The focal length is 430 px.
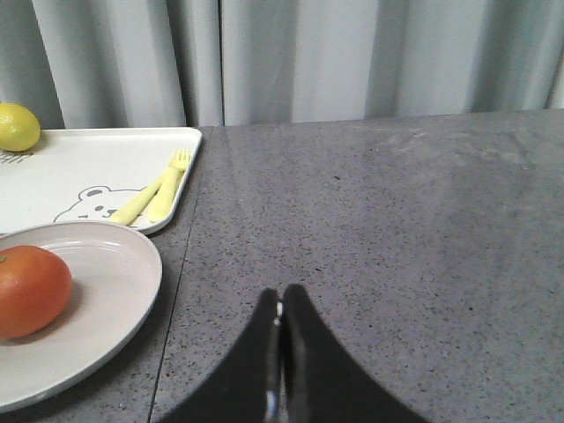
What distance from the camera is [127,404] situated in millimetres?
285

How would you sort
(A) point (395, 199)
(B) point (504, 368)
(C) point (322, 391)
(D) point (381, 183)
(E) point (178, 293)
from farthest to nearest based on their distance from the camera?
(D) point (381, 183) → (A) point (395, 199) → (E) point (178, 293) → (B) point (504, 368) → (C) point (322, 391)

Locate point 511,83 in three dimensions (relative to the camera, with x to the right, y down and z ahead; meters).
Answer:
(0.380, -0.193, 0.716)

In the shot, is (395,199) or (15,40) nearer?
(395,199)

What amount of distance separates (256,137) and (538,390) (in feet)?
1.545

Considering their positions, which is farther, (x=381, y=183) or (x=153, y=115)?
(x=153, y=115)

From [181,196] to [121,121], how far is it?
0.935 feet

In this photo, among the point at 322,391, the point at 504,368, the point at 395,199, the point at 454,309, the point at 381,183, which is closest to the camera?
the point at 322,391

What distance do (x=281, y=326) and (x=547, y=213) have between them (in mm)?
462

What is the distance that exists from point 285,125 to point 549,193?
1.218ft

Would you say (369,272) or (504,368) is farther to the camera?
(369,272)

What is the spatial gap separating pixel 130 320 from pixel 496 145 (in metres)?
0.521

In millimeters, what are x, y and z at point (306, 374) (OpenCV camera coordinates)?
(5, 29, 74)

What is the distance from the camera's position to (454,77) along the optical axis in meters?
0.690

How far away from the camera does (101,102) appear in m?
0.695

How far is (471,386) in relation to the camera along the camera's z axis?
0.288 meters

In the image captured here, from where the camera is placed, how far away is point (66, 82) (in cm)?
65.4

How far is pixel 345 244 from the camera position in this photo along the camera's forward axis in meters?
0.421

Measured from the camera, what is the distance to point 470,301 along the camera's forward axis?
353 millimetres

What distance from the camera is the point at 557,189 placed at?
500 millimetres

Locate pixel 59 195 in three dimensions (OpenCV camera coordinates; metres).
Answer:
(-0.256, -0.007, 0.510)

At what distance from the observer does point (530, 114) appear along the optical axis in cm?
70.0

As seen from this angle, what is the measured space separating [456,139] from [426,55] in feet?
0.497
